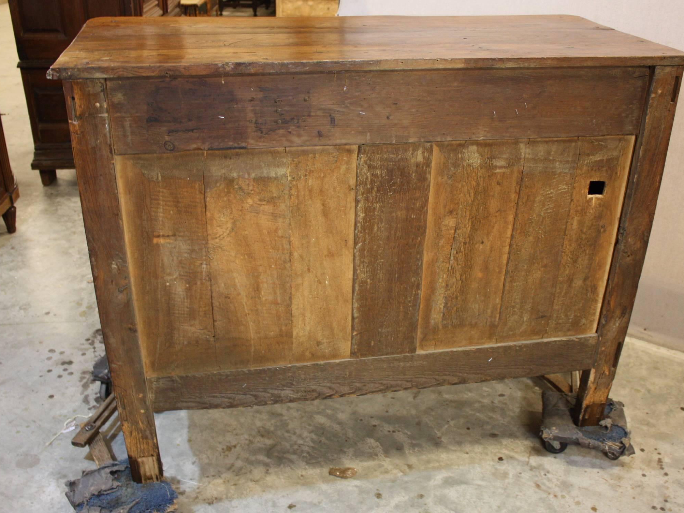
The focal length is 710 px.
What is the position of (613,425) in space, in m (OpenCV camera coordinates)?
(0.78, 0.48, 2.02)

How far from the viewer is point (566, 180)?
5.69ft

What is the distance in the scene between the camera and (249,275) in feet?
5.58

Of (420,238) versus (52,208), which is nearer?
(420,238)

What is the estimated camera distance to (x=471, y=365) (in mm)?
1919

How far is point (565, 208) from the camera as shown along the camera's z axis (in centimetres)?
177

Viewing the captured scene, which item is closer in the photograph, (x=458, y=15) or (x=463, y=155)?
(x=463, y=155)

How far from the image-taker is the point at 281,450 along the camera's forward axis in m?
2.00

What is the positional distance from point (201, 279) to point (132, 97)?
45 centimetres

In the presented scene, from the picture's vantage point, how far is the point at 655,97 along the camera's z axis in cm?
166

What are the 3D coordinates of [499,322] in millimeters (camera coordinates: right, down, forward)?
(419, 176, 1885)

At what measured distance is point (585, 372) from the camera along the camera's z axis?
200 centimetres

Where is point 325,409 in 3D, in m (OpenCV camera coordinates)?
(-0.05, 0.46, 2.17)

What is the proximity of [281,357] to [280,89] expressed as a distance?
0.69 metres

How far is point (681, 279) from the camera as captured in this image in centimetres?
237

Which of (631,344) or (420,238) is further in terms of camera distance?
(631,344)

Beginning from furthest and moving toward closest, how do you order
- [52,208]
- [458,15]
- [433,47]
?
[52,208]
[458,15]
[433,47]

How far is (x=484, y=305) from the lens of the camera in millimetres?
1855

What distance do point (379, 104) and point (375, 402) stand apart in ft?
3.30

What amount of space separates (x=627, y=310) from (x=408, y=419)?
2.30ft

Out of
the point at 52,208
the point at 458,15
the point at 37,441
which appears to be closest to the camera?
the point at 37,441

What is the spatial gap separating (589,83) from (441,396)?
106cm

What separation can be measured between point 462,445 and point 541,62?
42.4 inches
